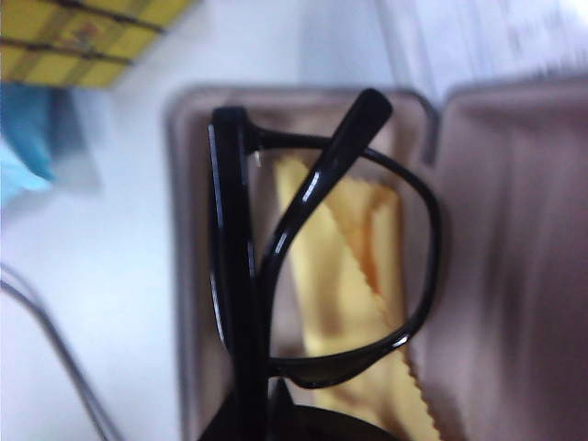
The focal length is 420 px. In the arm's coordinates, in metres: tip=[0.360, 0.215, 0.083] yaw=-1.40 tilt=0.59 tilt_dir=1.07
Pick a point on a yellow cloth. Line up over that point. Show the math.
Yellow cloth: at (344, 276)
Where the gripper would land: (291, 353)
Offset right in the picture ≈ 0.011 m
Offset up in the picture ≈ 0.020 m
Picture right, in the arm's axes = (cos(yaw), sin(yaw)) = (cos(-1.40), sin(-1.40)) = (0.170, -0.985)
Picture up, in the arm's axes = (-sin(yaw), cos(yaw)) = (0.985, 0.170)
Move = offset right × picture right + offset up × picture up = 0.011 × (0.170, -0.985) + 0.020 × (0.985, 0.170) = (0.022, -0.007) m
Goal = tip + move = (0.360, 0.215) + (0.022, -0.007) = (0.382, 0.208) m
Distance to move = √(0.022² + (-0.007)²) = 0.023 m
Lined up already (within 0.02 m)? 0.023 ≥ 0.02, so no
